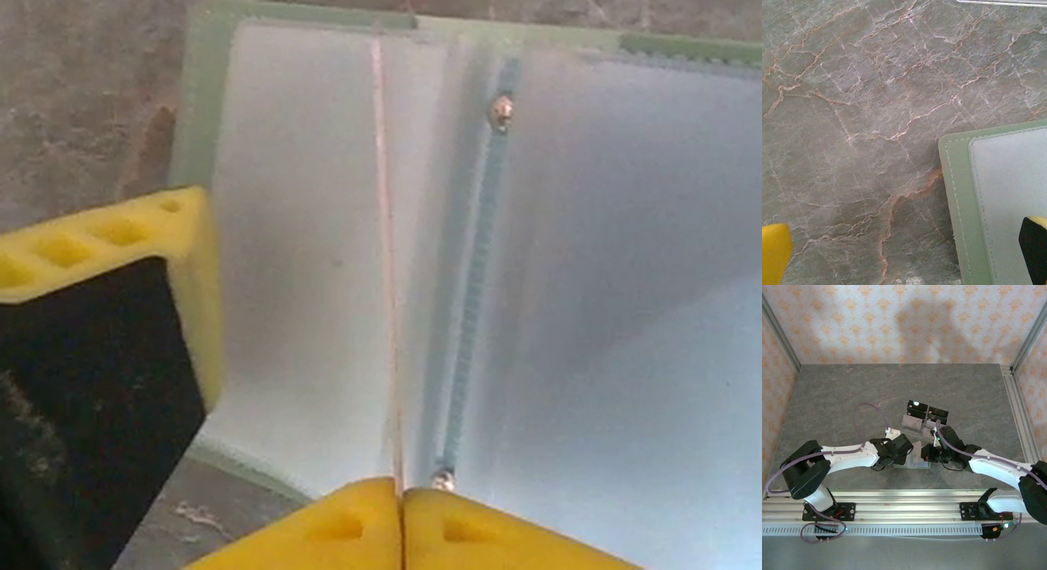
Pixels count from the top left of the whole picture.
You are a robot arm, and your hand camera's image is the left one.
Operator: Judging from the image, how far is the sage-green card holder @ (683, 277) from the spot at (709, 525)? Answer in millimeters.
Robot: About 39 millimeters apart.
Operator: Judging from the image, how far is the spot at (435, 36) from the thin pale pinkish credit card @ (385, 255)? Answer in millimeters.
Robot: About 44 millimeters apart.
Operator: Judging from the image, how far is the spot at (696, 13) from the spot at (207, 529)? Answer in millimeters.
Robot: About 166 millimeters apart.
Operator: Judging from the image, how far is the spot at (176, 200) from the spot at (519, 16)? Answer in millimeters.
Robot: About 71 millimeters apart.
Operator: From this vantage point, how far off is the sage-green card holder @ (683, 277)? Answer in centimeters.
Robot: Its depth is about 13.4 centimeters.
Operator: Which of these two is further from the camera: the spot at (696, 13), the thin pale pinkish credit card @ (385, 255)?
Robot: the thin pale pinkish credit card @ (385, 255)
